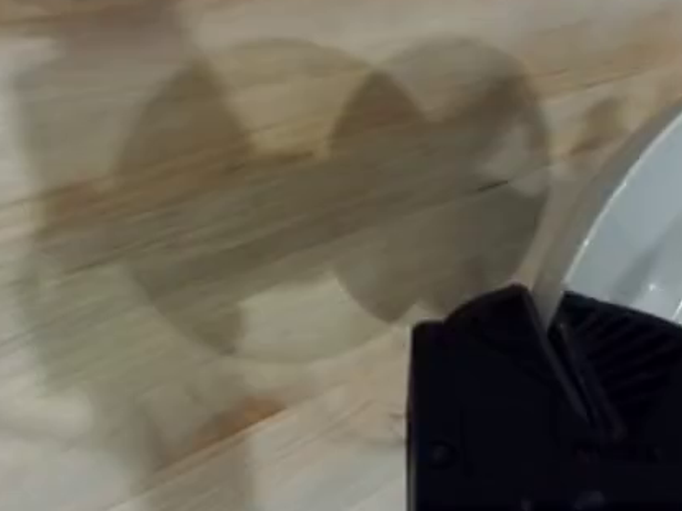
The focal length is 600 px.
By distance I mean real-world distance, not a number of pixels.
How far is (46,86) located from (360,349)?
22.1cm

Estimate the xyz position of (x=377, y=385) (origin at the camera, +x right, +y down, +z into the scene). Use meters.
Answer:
(0.024, 0.085, 0.394)

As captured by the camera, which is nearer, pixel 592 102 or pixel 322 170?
pixel 322 170

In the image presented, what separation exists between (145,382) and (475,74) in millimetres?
263

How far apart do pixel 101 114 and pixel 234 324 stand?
12.6cm

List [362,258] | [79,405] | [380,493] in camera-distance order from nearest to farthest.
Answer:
[79,405] → [362,258] → [380,493]

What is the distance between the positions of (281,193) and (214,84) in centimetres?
6.5

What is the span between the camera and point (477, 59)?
1.210 feet

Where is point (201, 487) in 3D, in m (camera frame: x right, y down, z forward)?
(-0.079, 0.132, 0.353)

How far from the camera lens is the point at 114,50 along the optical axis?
0.911 ft

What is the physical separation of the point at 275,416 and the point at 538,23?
0.989 ft

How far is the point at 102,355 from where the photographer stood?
309 mm

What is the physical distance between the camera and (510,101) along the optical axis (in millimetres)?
389

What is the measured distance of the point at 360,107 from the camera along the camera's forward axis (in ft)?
1.110

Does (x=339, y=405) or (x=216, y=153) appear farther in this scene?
(x=339, y=405)

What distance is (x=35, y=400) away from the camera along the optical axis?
29.9cm

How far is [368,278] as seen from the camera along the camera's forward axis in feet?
1.213

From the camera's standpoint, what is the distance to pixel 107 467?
324 mm

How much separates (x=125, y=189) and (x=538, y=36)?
27.5 cm

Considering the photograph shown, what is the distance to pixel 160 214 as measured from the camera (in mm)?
303

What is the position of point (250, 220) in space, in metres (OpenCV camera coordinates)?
(-0.048, -0.019, 0.326)

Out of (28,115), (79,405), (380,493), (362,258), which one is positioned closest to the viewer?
(28,115)

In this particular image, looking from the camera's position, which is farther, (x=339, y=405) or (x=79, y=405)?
(x=339, y=405)
